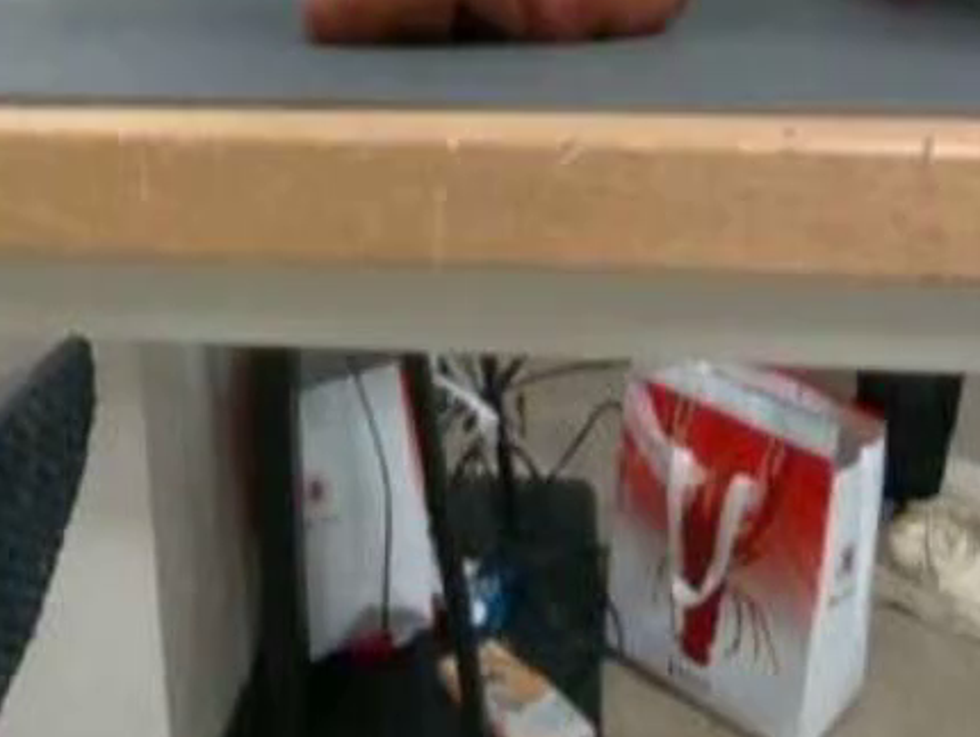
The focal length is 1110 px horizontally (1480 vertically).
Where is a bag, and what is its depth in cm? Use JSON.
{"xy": [746, 491], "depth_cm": 130.9}
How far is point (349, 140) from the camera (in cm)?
24.1
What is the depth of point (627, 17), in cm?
34.4
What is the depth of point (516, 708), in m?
1.258
